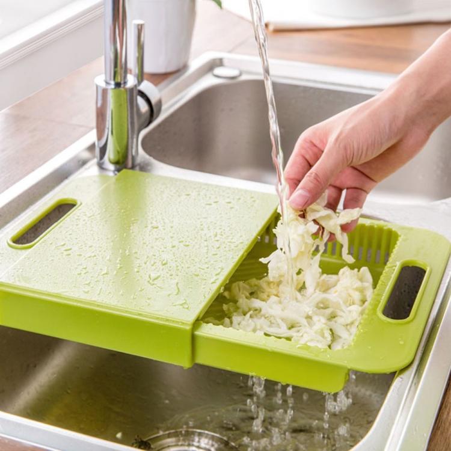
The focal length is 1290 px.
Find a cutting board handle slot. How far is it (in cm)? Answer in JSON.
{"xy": [42, 223], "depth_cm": 137.8}
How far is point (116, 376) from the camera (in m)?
1.36
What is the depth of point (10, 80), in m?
1.43
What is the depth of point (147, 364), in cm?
137.2
